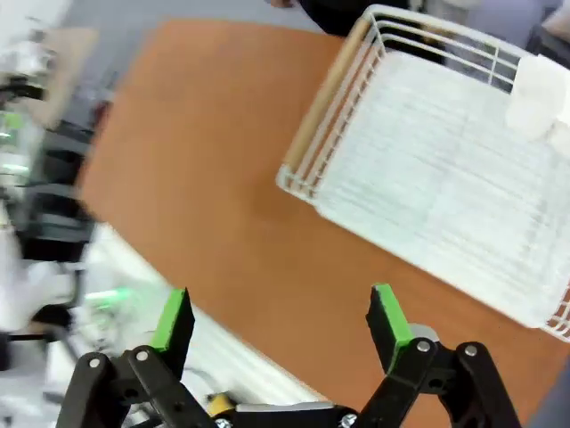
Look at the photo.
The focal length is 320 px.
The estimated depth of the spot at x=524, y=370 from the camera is 35.2 cm.
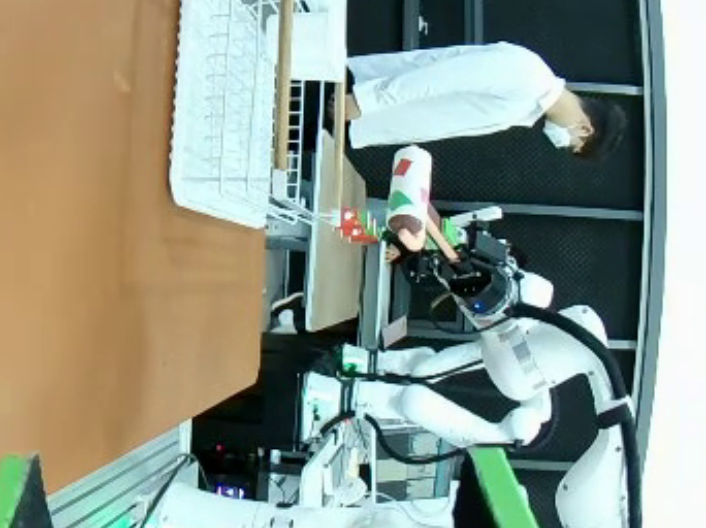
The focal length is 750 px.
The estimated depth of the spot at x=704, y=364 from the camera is 300.0 cm.
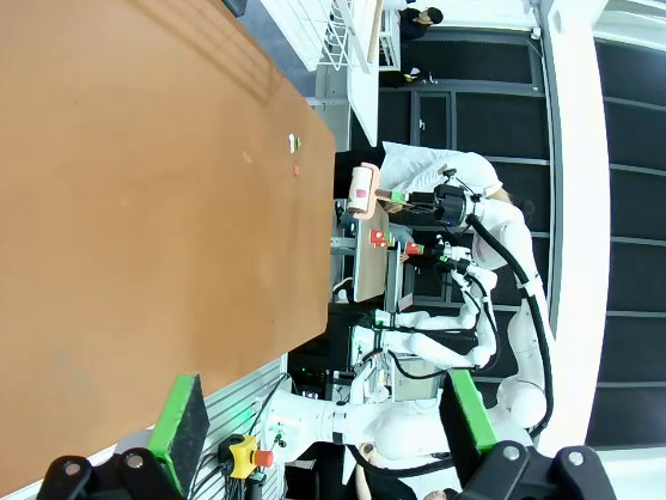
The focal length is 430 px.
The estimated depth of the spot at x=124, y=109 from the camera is 40.2 cm.
